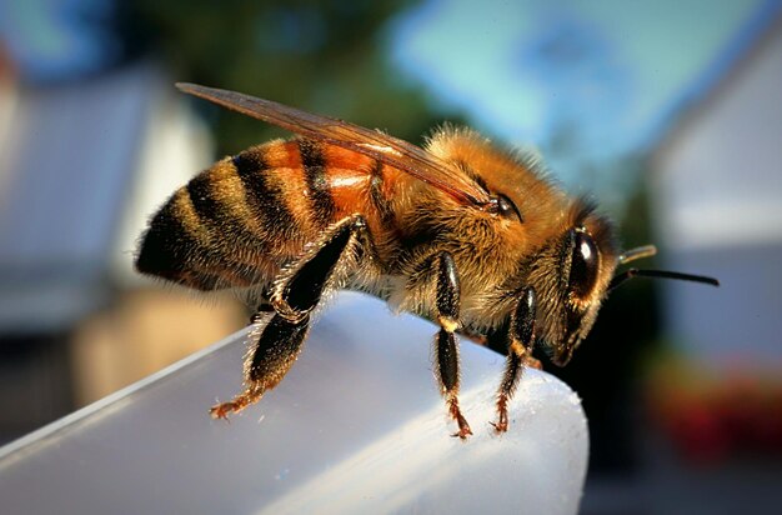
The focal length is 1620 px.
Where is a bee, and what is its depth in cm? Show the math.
Location: (390, 244)
Edges: (155, 214), (715, 284)
Size in the image = sqrt((715 - 155)^2 + (284 - 214)^2) = 564 px
Physical size: about 1.4 cm
Depth = focal length * physical size / size in the image = 1620 * 1.4 / 564 = 4.0 cm
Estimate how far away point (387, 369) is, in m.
0.033
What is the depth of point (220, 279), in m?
0.042
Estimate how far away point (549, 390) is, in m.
0.034
